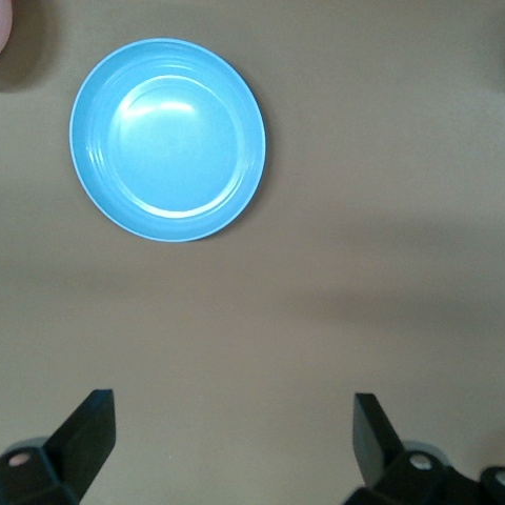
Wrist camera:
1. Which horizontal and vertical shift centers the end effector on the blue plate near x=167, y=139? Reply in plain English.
The in-plane displacement between the gripper axis and the blue plate amounts to 8.8cm to the left and 14.9cm up.
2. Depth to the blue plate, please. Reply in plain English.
Measured from the camera, the blue plate is 42.7cm away.
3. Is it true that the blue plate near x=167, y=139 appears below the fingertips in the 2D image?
No.
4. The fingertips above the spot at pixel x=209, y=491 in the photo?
Yes.
